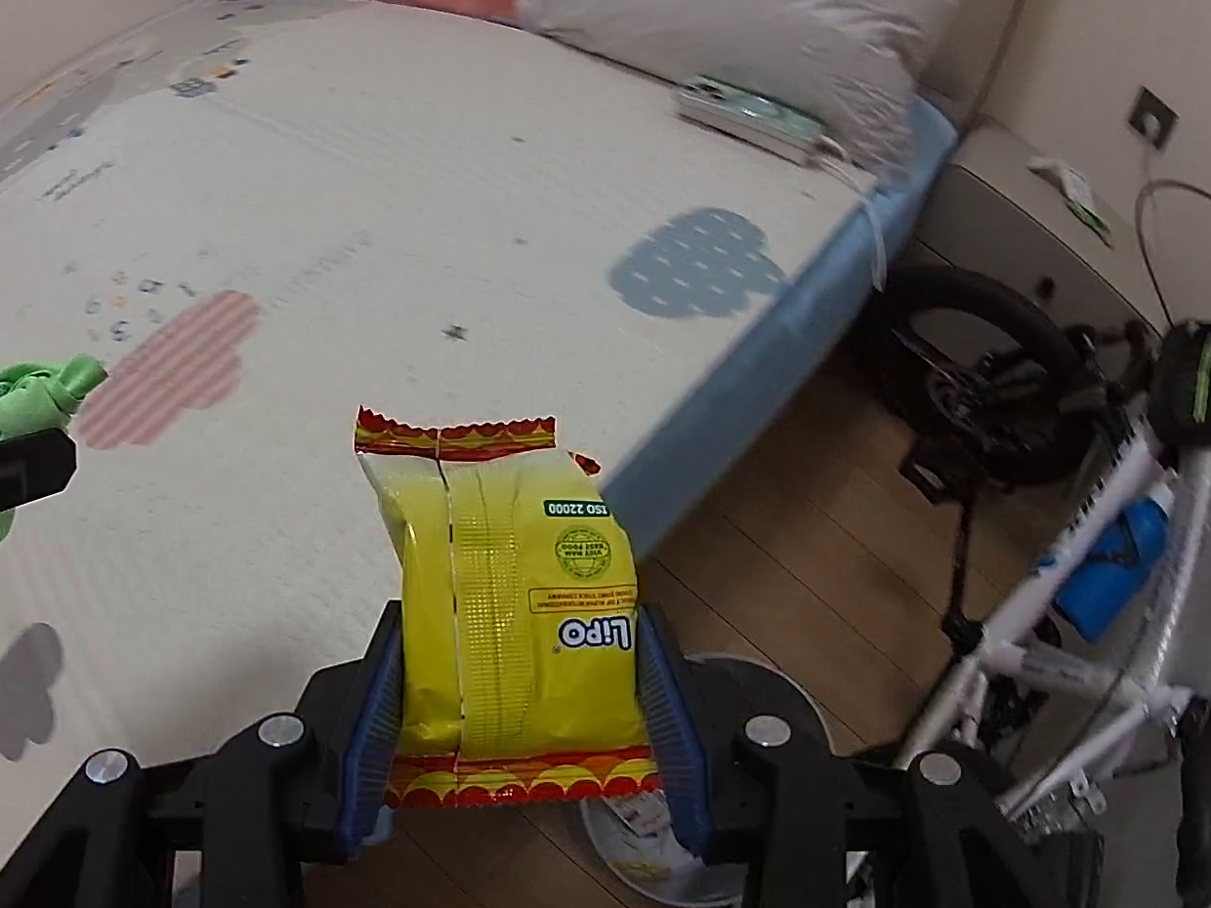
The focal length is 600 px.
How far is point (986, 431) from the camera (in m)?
0.703
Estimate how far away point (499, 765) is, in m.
0.100
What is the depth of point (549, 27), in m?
0.633
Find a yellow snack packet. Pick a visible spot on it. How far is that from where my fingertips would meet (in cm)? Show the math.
Where the fingertips would meet: at (526, 634), depth ≈ 12.9 cm
Yellow snack packet: at (521, 578), depth ≈ 11.1 cm
Forward = object depth - fingertip depth = 11.1 - 12.9 = -1.8 cm
Right of the fingertips ≈ -0.1 cm
Down from the fingertips ≈ -1.6 cm
Straight-line distance = √(forward² + right² + down²) = √((-1.8)² + (-0.1)² + (-1.6)²) = 2.4 cm
